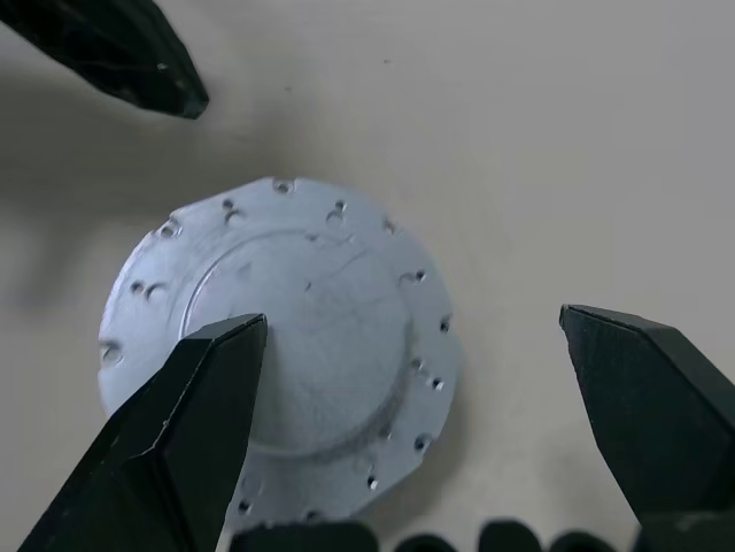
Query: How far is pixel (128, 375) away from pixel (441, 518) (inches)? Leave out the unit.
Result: 4.0
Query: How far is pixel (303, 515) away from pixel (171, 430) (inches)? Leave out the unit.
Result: 1.9
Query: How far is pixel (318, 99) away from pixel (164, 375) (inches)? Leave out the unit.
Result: 6.7
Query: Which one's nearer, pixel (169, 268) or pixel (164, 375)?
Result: pixel (164, 375)
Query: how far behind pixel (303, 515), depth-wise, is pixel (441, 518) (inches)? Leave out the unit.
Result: 1.8
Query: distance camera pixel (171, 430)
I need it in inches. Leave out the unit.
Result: 2.4
